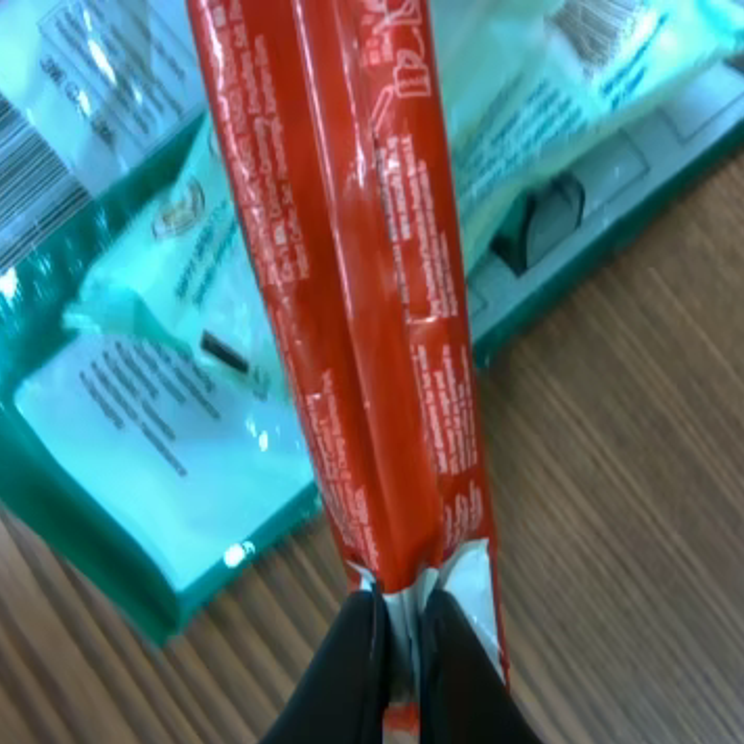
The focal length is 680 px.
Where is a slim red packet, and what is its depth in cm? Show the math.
Position in the image: (318, 70)
Edge pixels: (280, 348), (466, 321)
Apparent size = √((466 − 280)² + (348 − 321)²) = 188 px
Physical size ≈ 2.3 cm
Depth = focal length × physical size ÷ apparent size = 680 × 2.3 ÷ 188 = 8.3 cm
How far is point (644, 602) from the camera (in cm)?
16.2
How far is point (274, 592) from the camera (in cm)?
16.5
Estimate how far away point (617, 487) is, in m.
0.162
